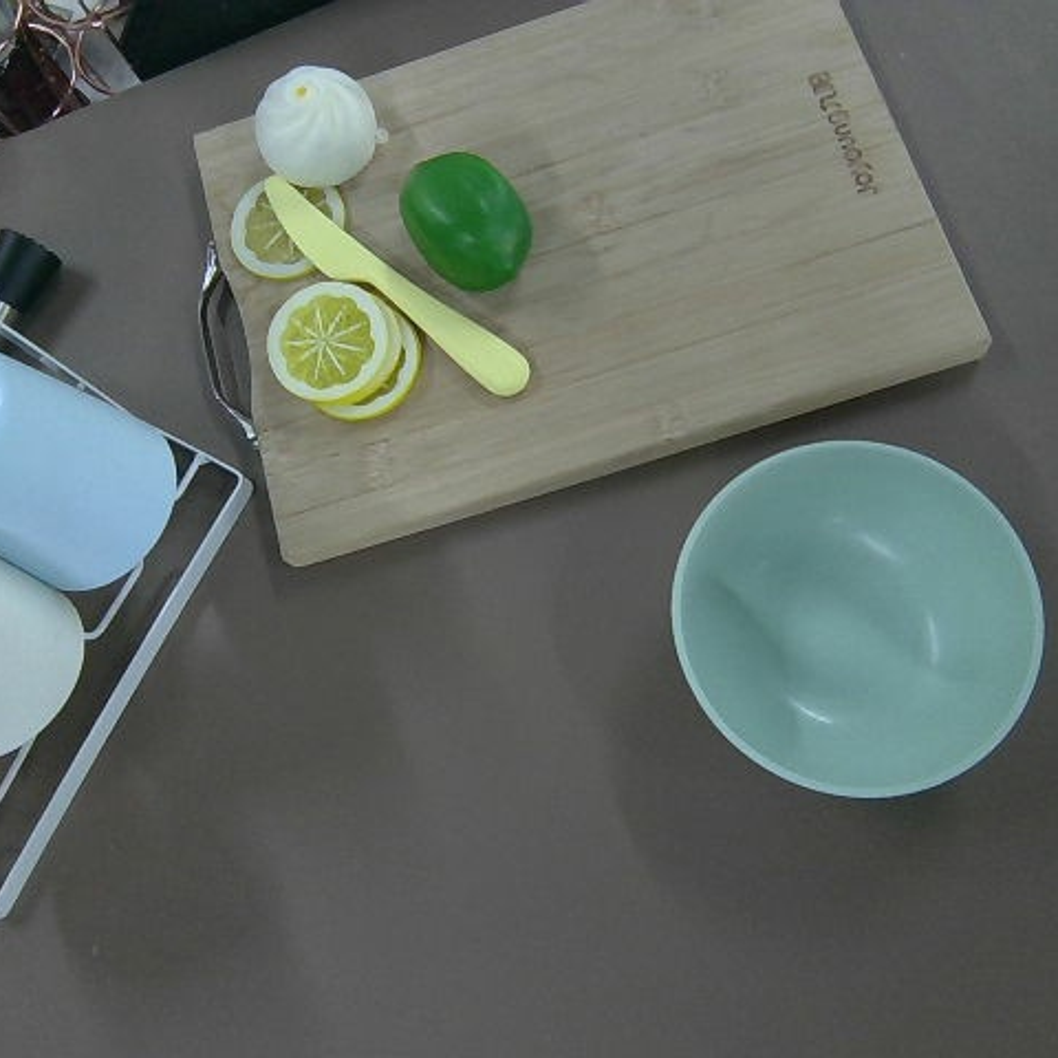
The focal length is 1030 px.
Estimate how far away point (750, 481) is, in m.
0.405
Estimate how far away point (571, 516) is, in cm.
46.7
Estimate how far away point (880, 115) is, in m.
0.479
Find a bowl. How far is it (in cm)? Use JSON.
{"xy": [860, 611], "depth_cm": 43.5}
